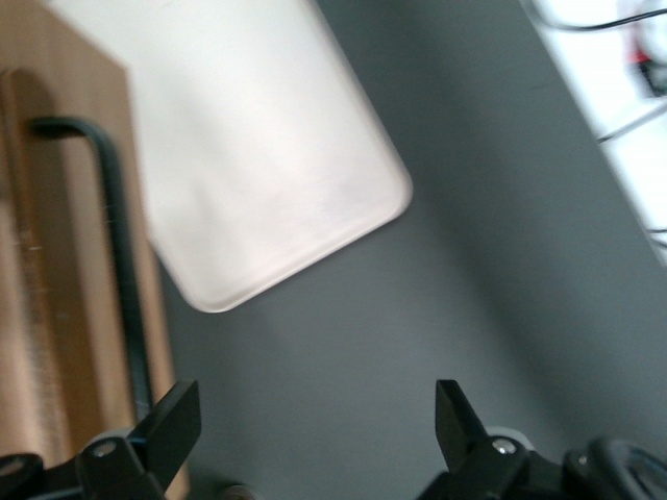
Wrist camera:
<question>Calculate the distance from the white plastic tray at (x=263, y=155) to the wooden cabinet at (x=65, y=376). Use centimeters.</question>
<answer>30.8 cm</answer>
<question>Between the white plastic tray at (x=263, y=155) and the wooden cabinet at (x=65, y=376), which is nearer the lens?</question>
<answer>the wooden cabinet</answer>
